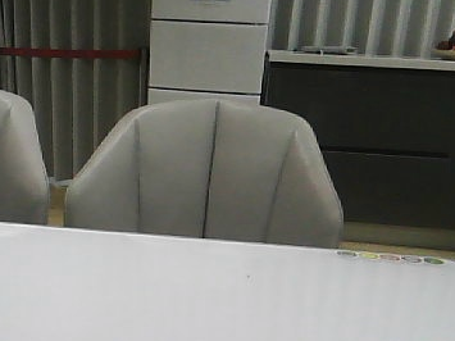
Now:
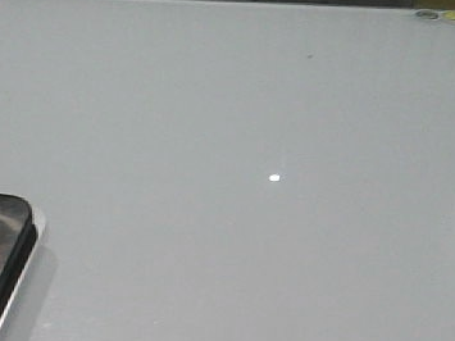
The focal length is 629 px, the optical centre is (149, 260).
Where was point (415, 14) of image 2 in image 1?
[337, 253]
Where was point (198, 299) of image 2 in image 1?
out of view
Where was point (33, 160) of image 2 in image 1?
out of view
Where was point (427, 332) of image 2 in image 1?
out of view
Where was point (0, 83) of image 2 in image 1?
out of view
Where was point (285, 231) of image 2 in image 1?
out of view
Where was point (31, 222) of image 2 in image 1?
out of view
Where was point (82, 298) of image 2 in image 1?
out of view
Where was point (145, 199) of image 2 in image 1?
out of view
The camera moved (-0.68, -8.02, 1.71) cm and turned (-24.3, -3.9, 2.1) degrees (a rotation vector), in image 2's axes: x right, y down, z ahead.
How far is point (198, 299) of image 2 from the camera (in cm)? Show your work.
Same point in image 1: out of view, so can't triangulate
Depth by eye ≈ 42.7 cm
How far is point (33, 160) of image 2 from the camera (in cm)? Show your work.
Same point in image 1: out of view, so can't triangulate
Depth by eye ≈ 54.7 cm
